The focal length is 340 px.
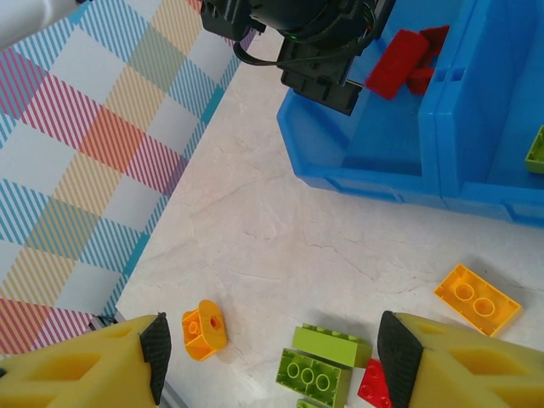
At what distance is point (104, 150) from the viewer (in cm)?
58.2

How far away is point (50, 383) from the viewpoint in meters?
0.058

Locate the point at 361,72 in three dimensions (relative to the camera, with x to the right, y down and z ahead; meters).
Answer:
(0.111, -0.157, 0.394)

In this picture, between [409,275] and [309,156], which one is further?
[309,156]

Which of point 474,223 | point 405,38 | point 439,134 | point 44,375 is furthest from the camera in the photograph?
point 405,38

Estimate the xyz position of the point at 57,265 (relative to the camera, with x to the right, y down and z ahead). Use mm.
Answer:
(-358, 103, 563)

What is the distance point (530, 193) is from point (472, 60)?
96mm

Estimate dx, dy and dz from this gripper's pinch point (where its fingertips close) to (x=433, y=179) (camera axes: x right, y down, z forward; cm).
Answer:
(12.3, -5.4, 15.7)

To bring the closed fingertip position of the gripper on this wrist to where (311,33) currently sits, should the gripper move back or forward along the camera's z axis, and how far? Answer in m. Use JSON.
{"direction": "forward", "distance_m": 0.120}

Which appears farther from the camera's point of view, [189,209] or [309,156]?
[189,209]

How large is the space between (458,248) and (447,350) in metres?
0.248

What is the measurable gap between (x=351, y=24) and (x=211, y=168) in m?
0.390

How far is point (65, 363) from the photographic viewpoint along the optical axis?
6.9 cm

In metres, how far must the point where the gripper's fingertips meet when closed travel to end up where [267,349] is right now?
0.293

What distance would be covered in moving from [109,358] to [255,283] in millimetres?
348

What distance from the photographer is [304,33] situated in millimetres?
212

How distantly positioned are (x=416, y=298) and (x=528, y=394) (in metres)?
0.250

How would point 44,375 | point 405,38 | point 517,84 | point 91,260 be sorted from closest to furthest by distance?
point 44,375
point 517,84
point 405,38
point 91,260

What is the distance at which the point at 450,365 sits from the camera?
0.062m

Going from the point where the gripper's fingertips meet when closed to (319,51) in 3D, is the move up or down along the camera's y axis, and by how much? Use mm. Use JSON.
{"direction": "up", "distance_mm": 151}

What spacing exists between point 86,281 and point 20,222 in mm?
152

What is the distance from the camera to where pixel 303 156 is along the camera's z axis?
34.9 cm

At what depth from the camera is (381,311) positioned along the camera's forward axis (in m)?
0.301

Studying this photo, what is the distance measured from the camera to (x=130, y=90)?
59.4cm

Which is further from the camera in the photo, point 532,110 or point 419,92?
point 419,92

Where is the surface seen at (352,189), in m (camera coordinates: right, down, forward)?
(0.084, -0.015, 0.333)

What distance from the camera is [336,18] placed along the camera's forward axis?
207 mm
